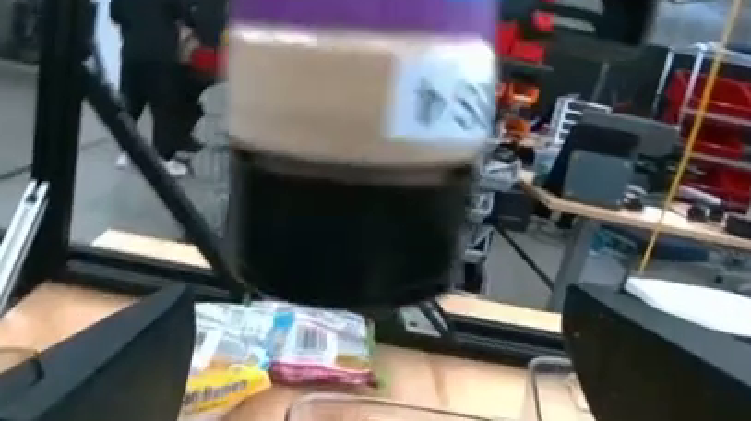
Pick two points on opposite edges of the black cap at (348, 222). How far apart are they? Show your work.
Actual size ≈ 2.1 cm
Edge pixels: (343, 307), (352, 168)
Apparent size = sqrt((352 - 343)^2 + (307 - 168)^2) = 139 px
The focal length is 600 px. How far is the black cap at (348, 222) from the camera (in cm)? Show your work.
Distance = focal length * actual size / apparent size = 600 * 2.1 / 139 = 9.1 cm
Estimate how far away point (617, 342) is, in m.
0.09
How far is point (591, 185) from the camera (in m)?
2.18
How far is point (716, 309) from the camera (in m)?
1.84
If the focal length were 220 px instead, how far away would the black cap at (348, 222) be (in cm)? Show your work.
Distance = focal length * actual size / apparent size = 220 * 2.1 / 139 = 3.3 cm
